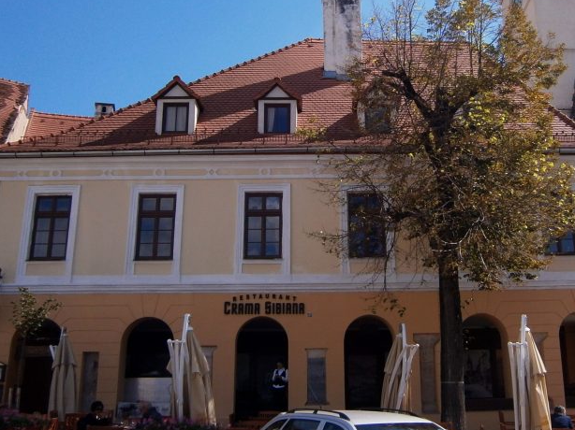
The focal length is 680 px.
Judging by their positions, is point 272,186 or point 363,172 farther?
point 272,186

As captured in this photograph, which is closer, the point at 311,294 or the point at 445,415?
the point at 445,415

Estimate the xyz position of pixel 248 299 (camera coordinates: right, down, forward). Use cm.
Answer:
(-103, 230, 1906)

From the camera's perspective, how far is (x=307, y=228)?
766 inches

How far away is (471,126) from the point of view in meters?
14.6

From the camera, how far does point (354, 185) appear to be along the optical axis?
19.2m

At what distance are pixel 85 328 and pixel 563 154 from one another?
14437 millimetres

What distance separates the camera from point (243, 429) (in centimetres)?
1391

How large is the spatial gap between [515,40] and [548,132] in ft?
7.36

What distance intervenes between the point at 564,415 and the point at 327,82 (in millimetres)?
13267

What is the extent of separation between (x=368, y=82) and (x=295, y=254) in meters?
5.62

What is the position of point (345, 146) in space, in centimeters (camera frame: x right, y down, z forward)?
(163, -195, 1909)

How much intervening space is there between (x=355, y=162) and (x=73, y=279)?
8832mm

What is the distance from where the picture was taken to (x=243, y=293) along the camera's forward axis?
19141 mm

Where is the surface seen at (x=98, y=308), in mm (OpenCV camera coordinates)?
(-5081, 2499, 19368)

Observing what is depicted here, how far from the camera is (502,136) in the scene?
14.4 meters

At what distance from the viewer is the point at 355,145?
1891cm

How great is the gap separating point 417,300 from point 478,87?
22.2 ft

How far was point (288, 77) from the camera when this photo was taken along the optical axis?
910 inches

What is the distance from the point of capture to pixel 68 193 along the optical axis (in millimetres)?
20270

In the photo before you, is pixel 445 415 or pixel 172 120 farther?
pixel 172 120
